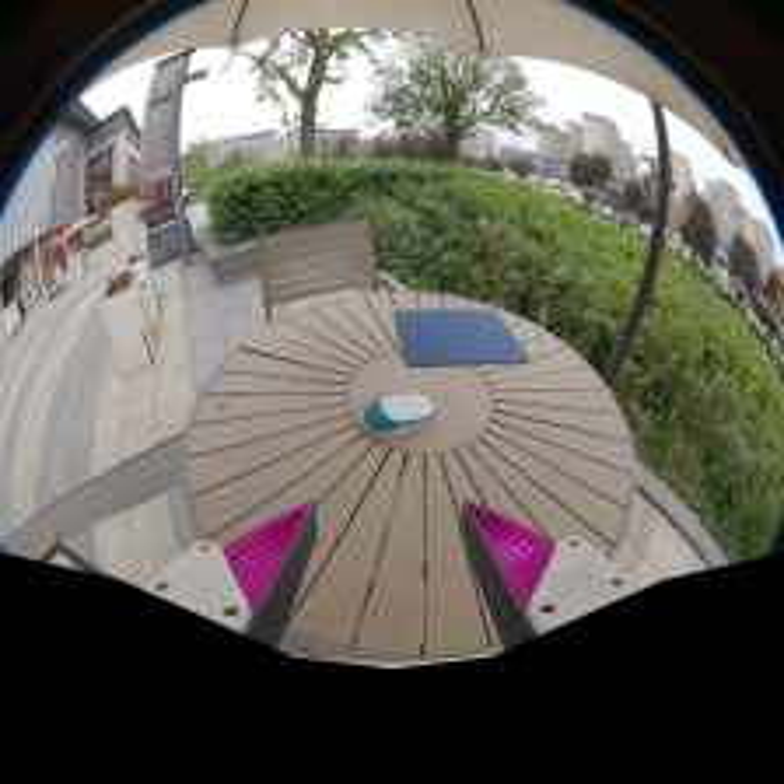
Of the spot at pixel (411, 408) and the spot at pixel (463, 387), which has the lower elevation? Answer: the spot at pixel (463, 387)
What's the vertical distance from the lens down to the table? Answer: 33.5 centimetres
